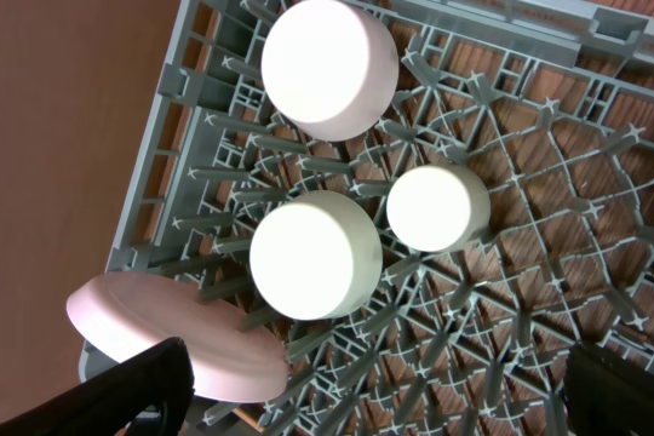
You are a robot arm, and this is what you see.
How far does the hand need to go straight ahead to be even with the dish rack at (589,101) in centimetres? A rough figure will do. Digits only.
26

The dish rack at (589,101), left of the hand or right of it?
right

How should the TCP move vertically in its camera image, up or down, to point straight at the dish rack at (589,101)?
up

